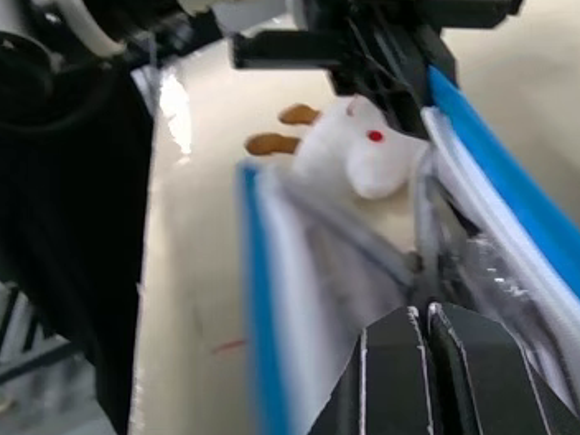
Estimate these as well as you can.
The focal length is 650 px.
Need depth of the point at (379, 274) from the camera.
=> About 0.205 m
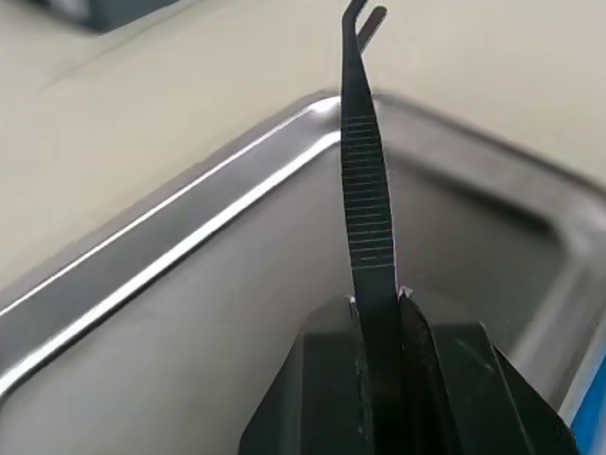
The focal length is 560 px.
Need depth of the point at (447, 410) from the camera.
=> About 0.062 m
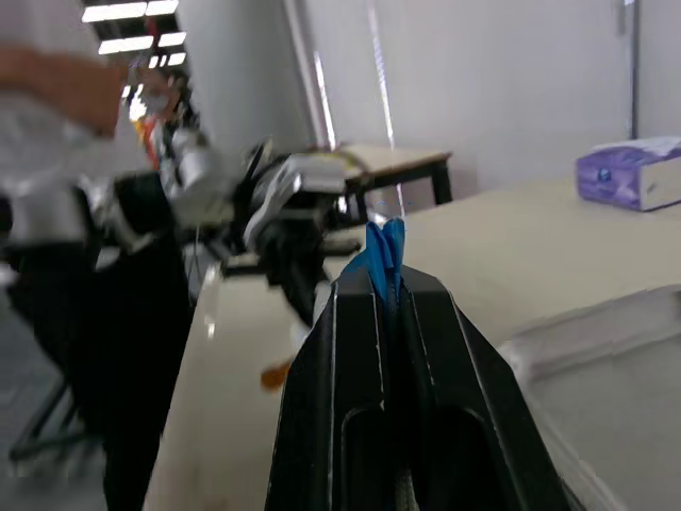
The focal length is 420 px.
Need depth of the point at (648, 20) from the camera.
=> About 0.778 m
